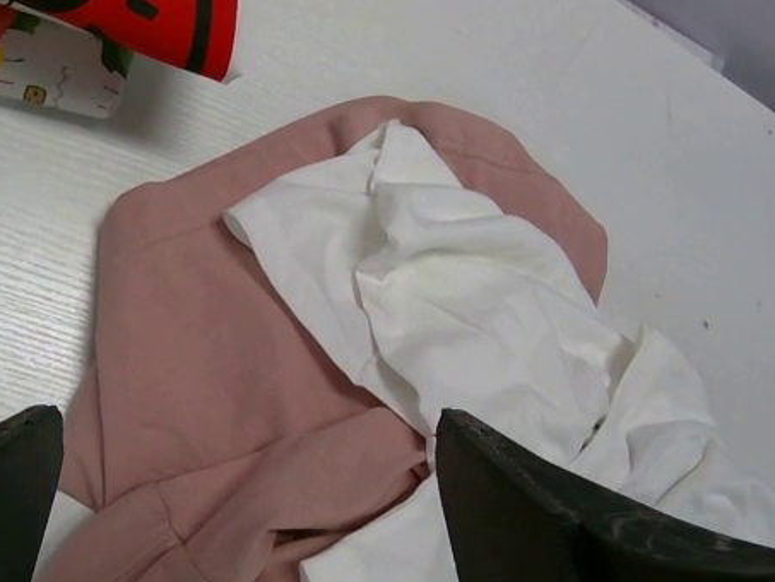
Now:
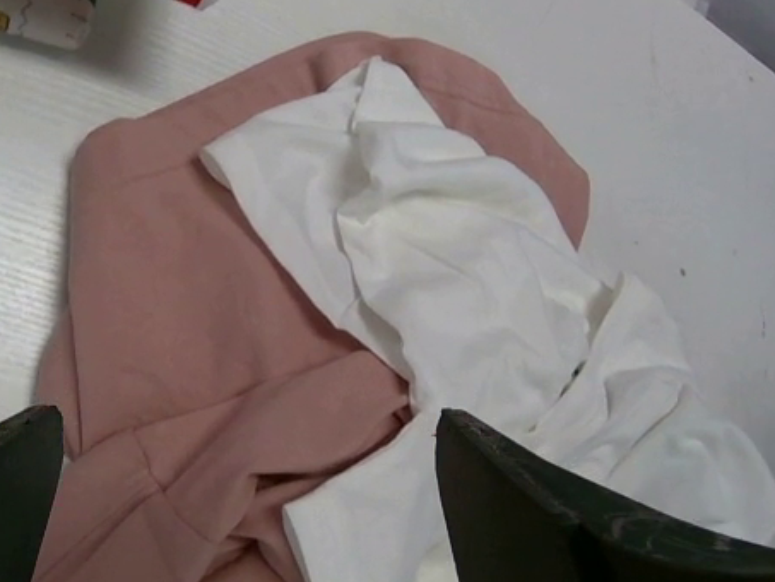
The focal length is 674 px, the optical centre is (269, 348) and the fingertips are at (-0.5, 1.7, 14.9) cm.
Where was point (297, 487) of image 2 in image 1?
[314, 543]
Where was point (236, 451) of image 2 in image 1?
[255, 505]
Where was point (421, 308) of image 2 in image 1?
[438, 364]
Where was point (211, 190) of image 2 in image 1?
[233, 250]
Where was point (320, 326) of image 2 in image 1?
[339, 382]
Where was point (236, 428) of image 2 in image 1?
[256, 483]
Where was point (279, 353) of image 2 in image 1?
[298, 409]
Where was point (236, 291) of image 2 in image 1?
[257, 348]
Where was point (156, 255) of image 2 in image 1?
[180, 313]
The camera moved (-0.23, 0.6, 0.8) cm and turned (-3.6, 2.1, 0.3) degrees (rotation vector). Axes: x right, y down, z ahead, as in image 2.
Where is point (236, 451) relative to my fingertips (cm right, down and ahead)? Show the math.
In image 1: (255, 505)
Lens distortion: small, but the parallax is too slight for a reliable depth
Depth ~ 25.6 cm
Right of the camera = (x - centre x) * depth / focal length = (236 - 269) * 25.6 / 674 = -1.3 cm
Down from the camera = (y - centre y) * depth / focal length = (451 - 348) * 25.6 / 674 = 3.9 cm
From the fingertips = (right, down, depth) - fingertips = (-1.3, 3.9, 25.6) - (-0.5, 1.7, 14.9) = (-0.8, 2.2, 10.7) cm
Would the fingertips close on that exact spot? no
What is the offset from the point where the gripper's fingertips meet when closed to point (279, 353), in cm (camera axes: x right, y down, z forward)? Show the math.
In image 1: (298, 409)
Lens distortion: small
Corrected for the turn = (298, 409) rotated by (3.6, -2.1, -0.3) degrees = (273, 366)
Shift in y = 366 - 353 = 13 px
Pixels from centre = 366 - 348 = 18 px
Depth = (focal length * move down - pixels from centre * move ahead) / shift = (674 * 0.6 - 18 * 0.8) / 13 = (404.4 - 14.4) / 13 = 390 / 13 = 30.0 cm
Right of the camera = (x - centre x) * depth / focal length = (279 - 269) * 30.0 / 674 = 0.4 cm
Down from the camera = (y - centre y) * depth / focal length = (353 - 348) * 30.0 / 674 = 0.2 cm
From the fingertips = (right, down, depth) - fingertips = (0.4, 0.2, 30.0) - (-0.5, 1.7, 14.9) = (0.9, -1.5, 15.1) cm
Would the fingertips close on that exact spot? no
